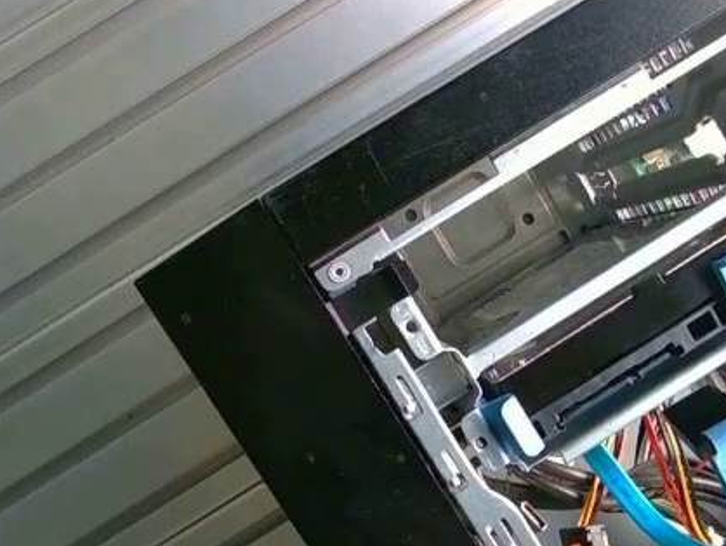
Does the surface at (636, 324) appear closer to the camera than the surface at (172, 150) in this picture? Yes.
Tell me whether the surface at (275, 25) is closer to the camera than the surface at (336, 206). No.
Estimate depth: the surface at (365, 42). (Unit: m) Approximately 0.339 meters.
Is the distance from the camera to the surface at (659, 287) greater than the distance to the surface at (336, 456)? Yes.
